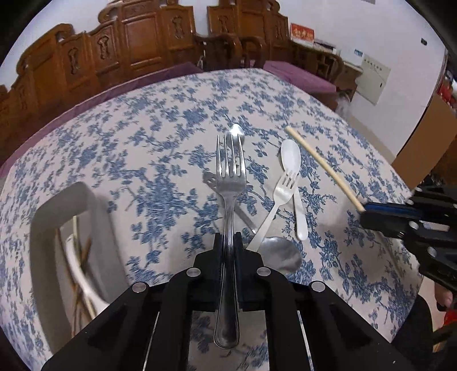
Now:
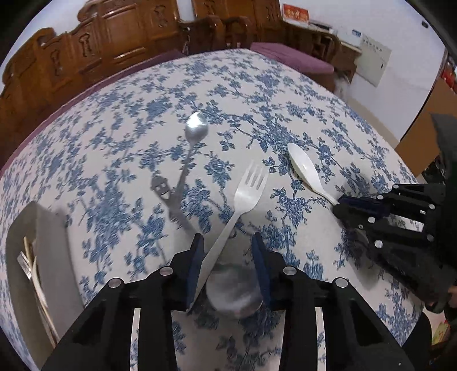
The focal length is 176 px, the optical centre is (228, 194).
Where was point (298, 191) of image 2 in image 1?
[315, 189]
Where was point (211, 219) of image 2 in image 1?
[256, 206]
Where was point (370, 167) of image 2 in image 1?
[367, 175]
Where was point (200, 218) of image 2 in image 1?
[247, 205]
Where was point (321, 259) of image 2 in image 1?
[335, 238]
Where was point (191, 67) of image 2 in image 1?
[216, 82]
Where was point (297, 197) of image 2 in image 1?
[315, 193]
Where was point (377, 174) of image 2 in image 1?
[373, 180]
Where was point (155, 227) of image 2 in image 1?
[211, 211]
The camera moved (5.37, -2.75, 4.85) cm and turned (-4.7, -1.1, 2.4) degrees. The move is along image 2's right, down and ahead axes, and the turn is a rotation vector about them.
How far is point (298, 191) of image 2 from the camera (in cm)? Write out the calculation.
Match in image 1: (315, 189)
Lens distortion: too large to triangulate
Depth by eye ≈ 17.6 cm
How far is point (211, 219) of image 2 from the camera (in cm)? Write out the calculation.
Match in image 1: (256, 206)
Lens distortion: small
Without the rotation = (256, 206) rotated by (4.7, 1.1, -2.4) degrees = (260, 190)
Disparity in x = 260 - 211 = 49 px
Pixels from centre = 260 - 228 = 32 px
Depth = (focal length * move right - pixels from centre * move ahead) / disparity = (176 * 5.37 - 32 * 4.85) / 49 = (945.12 - 155.2) / 49 = 789.92 / 49 = 16.1 cm
